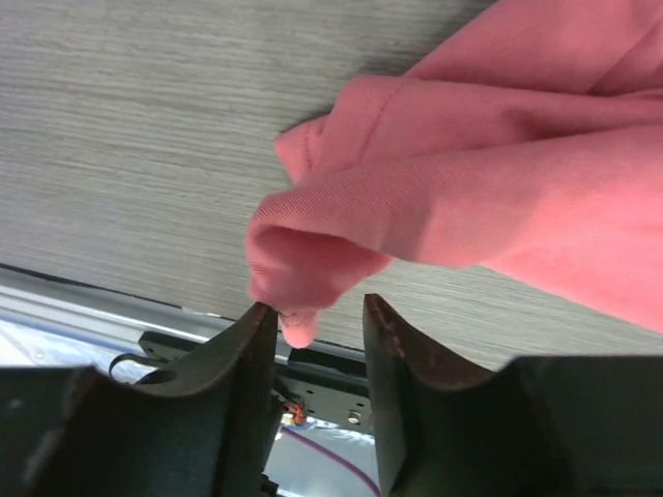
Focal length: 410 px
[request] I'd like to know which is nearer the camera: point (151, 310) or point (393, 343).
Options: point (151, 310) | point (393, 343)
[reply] point (393, 343)
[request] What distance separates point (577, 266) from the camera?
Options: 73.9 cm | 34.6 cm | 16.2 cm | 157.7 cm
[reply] 16.2 cm
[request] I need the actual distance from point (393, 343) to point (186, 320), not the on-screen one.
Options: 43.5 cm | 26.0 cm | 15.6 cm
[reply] 26.0 cm
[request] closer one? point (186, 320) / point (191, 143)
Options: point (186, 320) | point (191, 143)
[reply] point (191, 143)
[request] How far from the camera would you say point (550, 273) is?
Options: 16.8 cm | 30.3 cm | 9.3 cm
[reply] 16.8 cm
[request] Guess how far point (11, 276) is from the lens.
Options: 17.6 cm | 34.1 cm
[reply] 34.1 cm
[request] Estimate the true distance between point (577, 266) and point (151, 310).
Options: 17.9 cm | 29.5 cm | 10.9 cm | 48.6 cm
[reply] 29.5 cm
